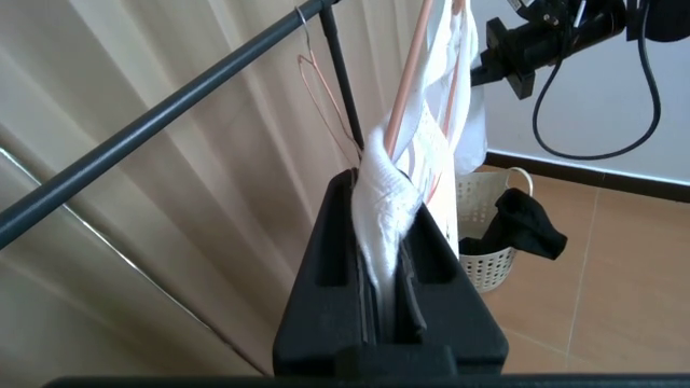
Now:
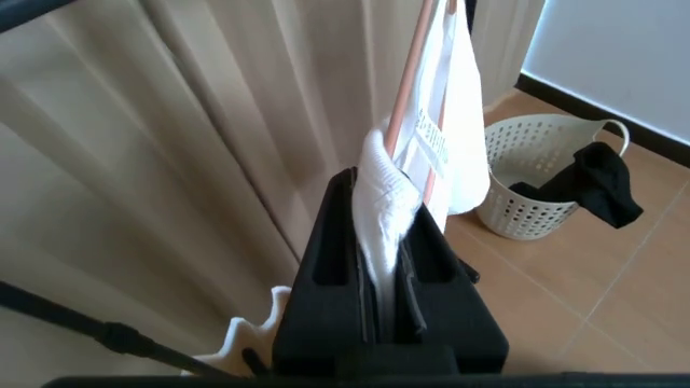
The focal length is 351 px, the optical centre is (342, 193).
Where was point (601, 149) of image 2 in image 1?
[514, 194]
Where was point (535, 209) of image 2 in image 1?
[481, 263]
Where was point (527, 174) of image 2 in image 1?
[469, 228]
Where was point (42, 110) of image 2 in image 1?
out of view
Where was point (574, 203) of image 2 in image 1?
[510, 248]
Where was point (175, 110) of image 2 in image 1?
[112, 277]
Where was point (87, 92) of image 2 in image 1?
[16, 290]
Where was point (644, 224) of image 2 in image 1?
[579, 245]
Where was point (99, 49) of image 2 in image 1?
[25, 247]
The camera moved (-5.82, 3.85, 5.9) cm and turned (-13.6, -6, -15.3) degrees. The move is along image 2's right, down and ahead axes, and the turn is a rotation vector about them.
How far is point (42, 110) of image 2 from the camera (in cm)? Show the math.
In image 1: out of view, so can't triangulate
Depth: about 47.6 cm
